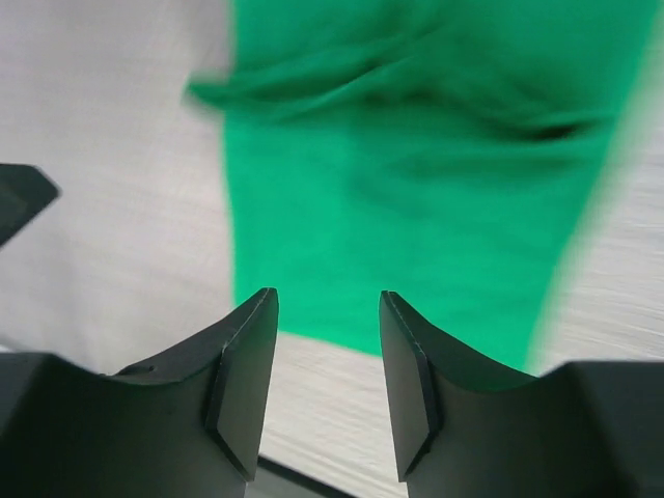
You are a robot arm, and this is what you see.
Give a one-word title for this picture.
Fabric
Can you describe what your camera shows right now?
A piece of bright green fabric, which looks like a garment, is spread on a pale surface, with two dark gripper fingers at the bottom of the view.
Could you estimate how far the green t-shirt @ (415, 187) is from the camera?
21.3cm
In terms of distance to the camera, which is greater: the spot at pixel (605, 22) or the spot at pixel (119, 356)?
the spot at pixel (119, 356)
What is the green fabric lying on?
The green fabric is lying on a pale, light-coloured surface.
